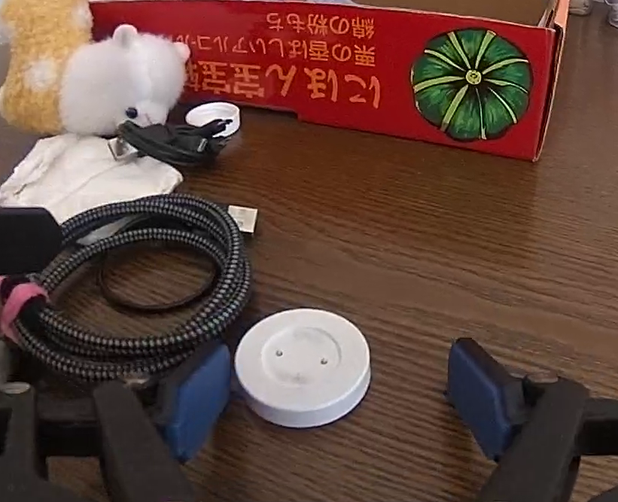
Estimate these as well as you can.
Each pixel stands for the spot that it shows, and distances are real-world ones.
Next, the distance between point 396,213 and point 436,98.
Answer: Estimated: 7 centimetres.
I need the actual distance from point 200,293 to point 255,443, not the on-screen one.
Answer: That's roughly 7 centimetres.
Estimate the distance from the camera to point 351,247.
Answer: It's about 22 centimetres away.
